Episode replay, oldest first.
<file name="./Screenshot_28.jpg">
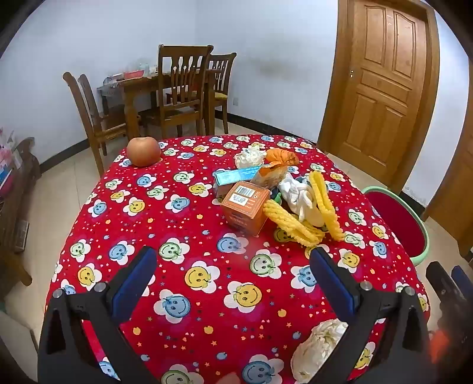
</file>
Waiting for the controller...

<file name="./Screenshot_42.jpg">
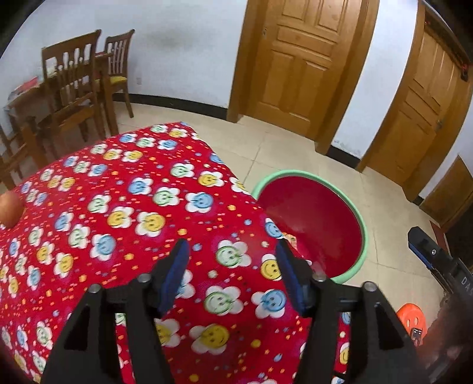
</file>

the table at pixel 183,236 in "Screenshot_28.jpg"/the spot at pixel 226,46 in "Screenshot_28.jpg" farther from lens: The spot at pixel 226,46 in "Screenshot_28.jpg"
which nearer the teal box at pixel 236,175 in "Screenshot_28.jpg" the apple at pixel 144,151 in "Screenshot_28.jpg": The teal box
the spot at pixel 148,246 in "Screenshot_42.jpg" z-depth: 0.19 m
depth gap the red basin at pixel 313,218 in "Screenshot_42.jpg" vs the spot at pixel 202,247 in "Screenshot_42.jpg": 0.22 m
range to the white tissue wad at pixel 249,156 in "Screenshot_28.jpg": 0.31 m
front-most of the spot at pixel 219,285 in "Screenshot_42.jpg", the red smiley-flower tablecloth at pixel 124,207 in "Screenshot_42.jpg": The spot at pixel 219,285 in "Screenshot_42.jpg"
